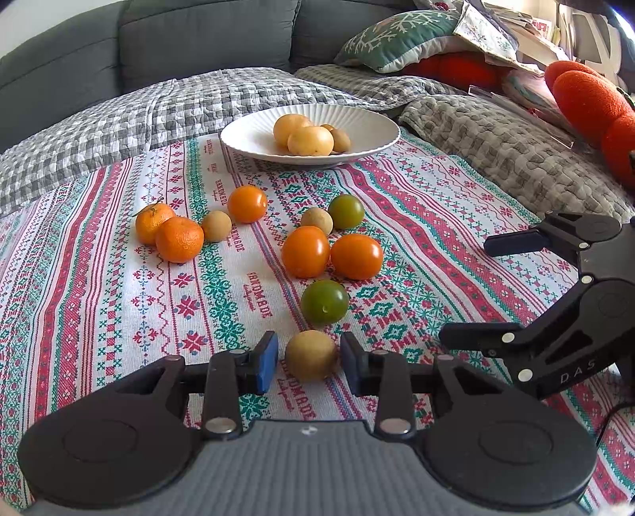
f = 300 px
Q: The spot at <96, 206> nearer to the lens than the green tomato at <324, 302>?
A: no
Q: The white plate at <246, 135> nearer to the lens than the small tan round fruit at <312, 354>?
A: no
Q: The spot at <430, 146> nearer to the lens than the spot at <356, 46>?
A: yes
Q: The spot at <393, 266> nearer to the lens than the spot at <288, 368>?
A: no
